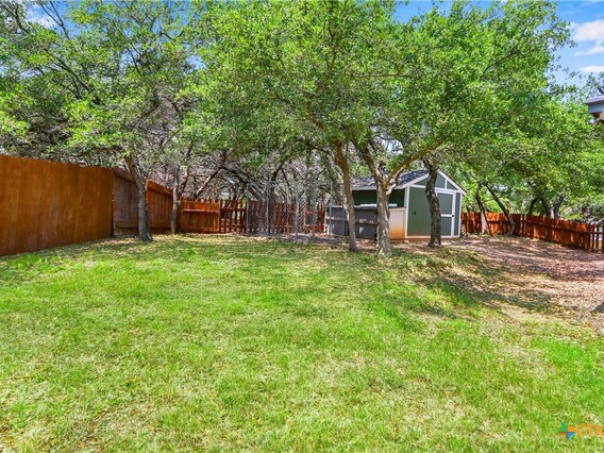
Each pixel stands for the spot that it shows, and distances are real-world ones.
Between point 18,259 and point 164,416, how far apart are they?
5.52m

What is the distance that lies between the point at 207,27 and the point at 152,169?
4816 millimetres

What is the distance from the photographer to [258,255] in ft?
26.0

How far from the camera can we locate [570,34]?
26.3 feet

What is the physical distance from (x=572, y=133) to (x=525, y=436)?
8674mm

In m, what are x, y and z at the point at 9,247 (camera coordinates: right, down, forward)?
(-5.20, 0.37, 6.49)

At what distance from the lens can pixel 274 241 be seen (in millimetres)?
10904

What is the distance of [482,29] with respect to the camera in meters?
7.60

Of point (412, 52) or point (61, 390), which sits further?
point (412, 52)

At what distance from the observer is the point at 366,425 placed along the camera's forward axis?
2.05 m

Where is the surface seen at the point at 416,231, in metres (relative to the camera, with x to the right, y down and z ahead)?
(4.33, 0.18, 13.58)

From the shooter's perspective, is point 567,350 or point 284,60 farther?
point 284,60

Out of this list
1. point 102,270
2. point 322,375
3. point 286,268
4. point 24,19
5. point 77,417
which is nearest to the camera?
point 77,417

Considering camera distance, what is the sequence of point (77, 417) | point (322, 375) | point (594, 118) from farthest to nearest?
point (594, 118) > point (322, 375) > point (77, 417)

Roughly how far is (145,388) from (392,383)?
1.67 meters

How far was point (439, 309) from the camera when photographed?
4579 mm

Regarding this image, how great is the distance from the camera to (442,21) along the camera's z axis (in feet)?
21.8

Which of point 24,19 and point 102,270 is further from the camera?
point 24,19

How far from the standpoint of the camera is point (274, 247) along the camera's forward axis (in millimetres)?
9598

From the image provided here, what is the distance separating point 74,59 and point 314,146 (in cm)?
563

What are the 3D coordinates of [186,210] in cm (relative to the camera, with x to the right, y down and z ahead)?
(-415, -59, 1307)

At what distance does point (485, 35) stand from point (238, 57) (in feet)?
15.8

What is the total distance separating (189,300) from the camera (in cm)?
424
